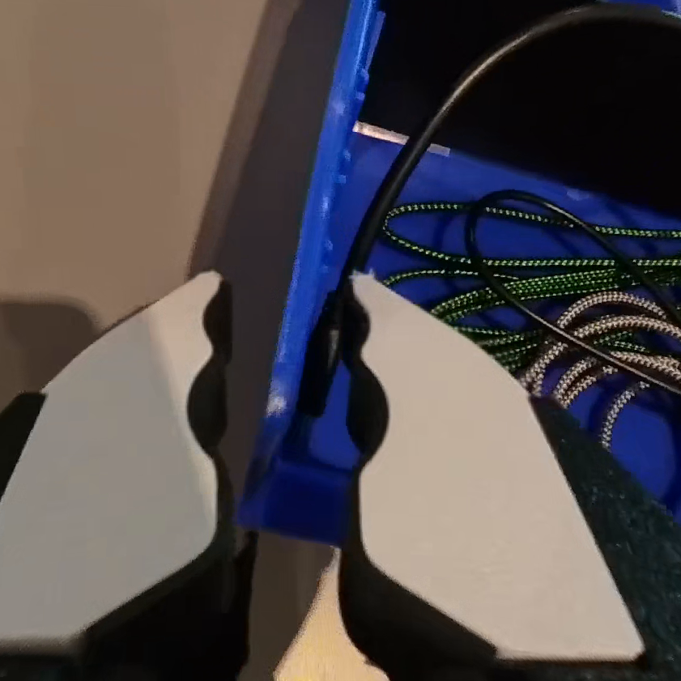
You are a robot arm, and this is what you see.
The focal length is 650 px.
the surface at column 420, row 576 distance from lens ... 7.1 cm
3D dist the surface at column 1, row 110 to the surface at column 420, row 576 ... 21.5 cm
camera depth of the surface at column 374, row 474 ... 8.3 cm
